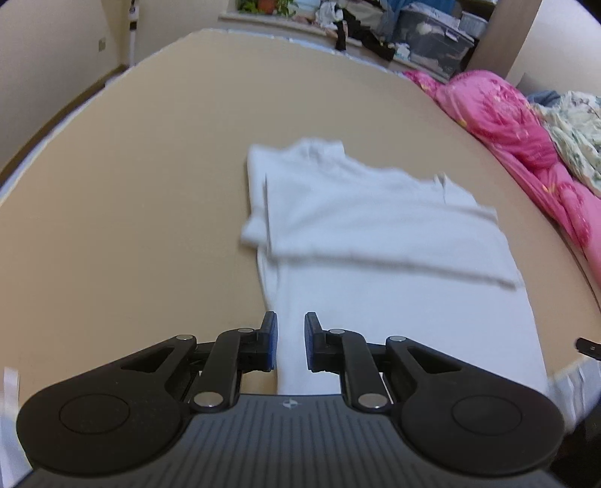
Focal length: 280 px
What is the distance between the camera and the spot at pixel column 174, row 315?
Answer: About 22.8 cm.
Could you estimate how far the spot at pixel column 302, row 145 is from the camera?
Answer: 42.0 cm.
What's the range from the camera to the spot at pixel column 306, row 139?
Answer: It's roughly 47.5 cm from the lens.
The white T-shirt at column 375, row 240 or the spot at pixel column 363, row 38: which one is farther away from the camera?
Answer: Farther: the spot at pixel column 363, row 38
Of the spot at pixel column 275, row 105 and the spot at pixel column 473, row 297, which lies nearer to the camera?
Answer: The spot at pixel column 473, row 297 is nearer.
How far away does the spot at pixel column 86, row 163 sit from the point where this was shot?
Answer: 30.9 cm, roughly.
Estimate how far the spot at pixel column 275, row 105 lies from the spot at pixel column 302, row 145 in the physical scene.
Answer: Somewhere around 19.6 cm.
